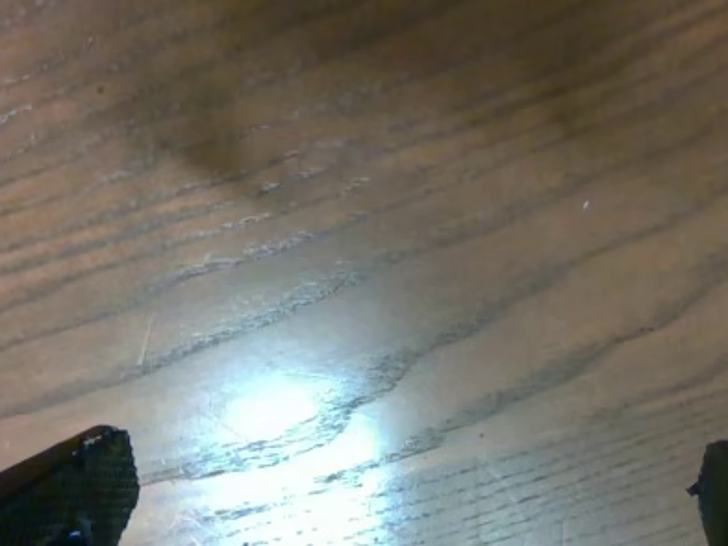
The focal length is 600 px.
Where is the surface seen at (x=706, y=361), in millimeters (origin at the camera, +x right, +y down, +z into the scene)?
(92, 24, 154)

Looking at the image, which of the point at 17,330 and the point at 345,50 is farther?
the point at 17,330

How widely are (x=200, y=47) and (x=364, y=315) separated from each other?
7.4 cm

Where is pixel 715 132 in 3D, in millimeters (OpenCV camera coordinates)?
(85, -34, 138)

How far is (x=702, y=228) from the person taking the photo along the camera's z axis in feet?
0.473

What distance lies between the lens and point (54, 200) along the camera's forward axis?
0.493 ft

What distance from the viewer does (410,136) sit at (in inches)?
5.59

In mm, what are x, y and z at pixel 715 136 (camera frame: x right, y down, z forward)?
(85, -33, 138)

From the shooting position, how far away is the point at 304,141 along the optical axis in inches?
5.65

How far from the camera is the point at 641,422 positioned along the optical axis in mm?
159

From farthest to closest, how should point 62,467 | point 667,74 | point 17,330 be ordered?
point 17,330 > point 667,74 > point 62,467

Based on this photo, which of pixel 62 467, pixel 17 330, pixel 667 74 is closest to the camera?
pixel 62 467

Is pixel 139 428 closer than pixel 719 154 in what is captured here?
No

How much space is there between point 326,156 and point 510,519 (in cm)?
11.3

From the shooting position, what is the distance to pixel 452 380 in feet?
0.519

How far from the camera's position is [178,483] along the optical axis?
0.170m

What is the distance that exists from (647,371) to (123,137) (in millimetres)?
145

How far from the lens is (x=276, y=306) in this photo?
15.5 cm

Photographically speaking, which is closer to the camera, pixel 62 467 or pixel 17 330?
pixel 62 467

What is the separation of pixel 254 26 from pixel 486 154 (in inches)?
2.40

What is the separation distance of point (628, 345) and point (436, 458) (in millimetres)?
60

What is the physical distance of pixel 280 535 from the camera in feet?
0.567

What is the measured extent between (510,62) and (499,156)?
0.022 m
